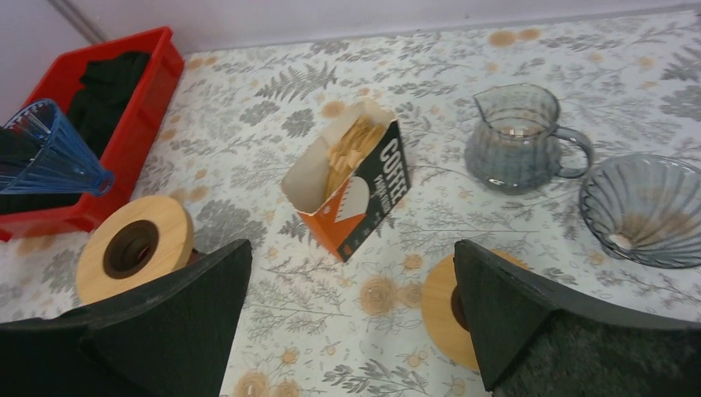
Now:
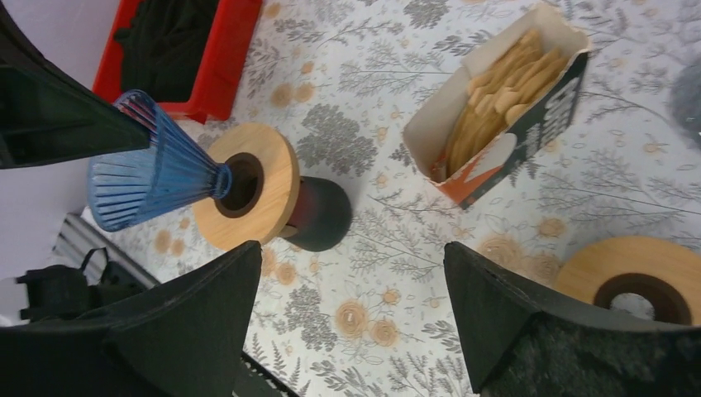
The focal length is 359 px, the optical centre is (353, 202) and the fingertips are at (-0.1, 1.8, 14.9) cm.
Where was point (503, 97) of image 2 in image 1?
[352, 157]
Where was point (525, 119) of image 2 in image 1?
[366, 164]
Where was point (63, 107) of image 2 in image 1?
out of view
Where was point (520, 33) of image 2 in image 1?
[356, 117]
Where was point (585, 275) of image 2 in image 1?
[441, 286]
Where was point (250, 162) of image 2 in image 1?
[145, 228]
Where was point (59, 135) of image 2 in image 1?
out of view
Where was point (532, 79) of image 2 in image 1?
[368, 143]
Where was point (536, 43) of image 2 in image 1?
[367, 123]
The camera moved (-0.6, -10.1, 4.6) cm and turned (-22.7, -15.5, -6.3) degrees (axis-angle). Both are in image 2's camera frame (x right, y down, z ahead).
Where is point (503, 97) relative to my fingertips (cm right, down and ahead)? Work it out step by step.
Same point in image 1: (352, 157)
Lens distortion: small
With the camera's turn undone = (352, 157) rotated by (22.7, 15.5, 6.3) degrees = (475, -4)
Shift in y = -4 - 97 = -101 px
Pixels from centre = -4 - 202 = -206 px
Depth = (focal length × move down - pixels from centre × move ahead) / shift = (359 × (-10.1) - (-206) × 4.6) / (-101) = (-3625.9 - (-947.6)) / (-101) = -2678.3 / (-101) = 26.5 cm
Right of the camera = (x - centre x) × depth / focal length = (503 - 353) × 26.5 / 359 = 11.1 cm
Down from the camera = (y - centre y) × depth / focal length = (97 - 202) × 26.5 / 359 = -7.8 cm
Offset = (right, down, depth) - fingertips = (11.1, -7.8, 26.5) - (-0.1, 1.8, 14.9) = (11.2, -9.6, 11.6) cm
Between the fingers? no
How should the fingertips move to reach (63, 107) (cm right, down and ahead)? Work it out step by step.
Same point in image 1: out of view, so can't triangulate
Estimated depth ≈ 23.6 cm
Right of the camera ≈ -19.4 cm
Down from the camera ≈ -6.3 cm
Offset = (right, down, depth) - fingertips = (-19.4, -6.3, 23.6) - (-0.1, 1.8, 14.9) = (-19.3, -8.1, 8.7) cm
Between the fingers? no
